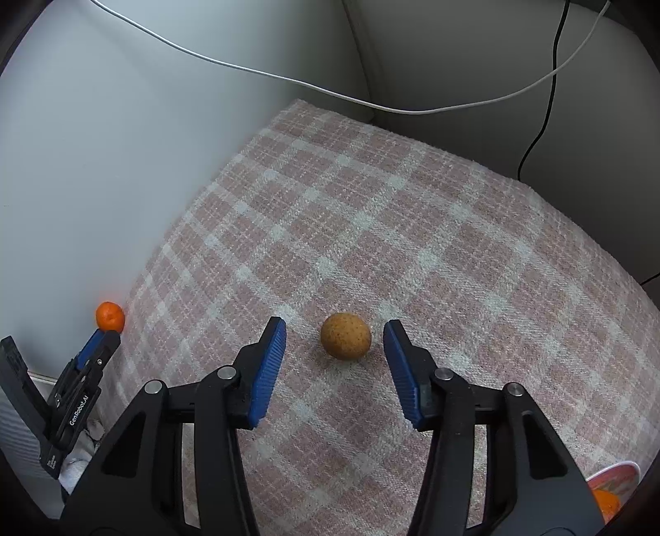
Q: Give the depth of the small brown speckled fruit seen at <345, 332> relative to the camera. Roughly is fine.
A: 12 cm
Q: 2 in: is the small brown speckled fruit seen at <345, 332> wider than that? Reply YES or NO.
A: NO
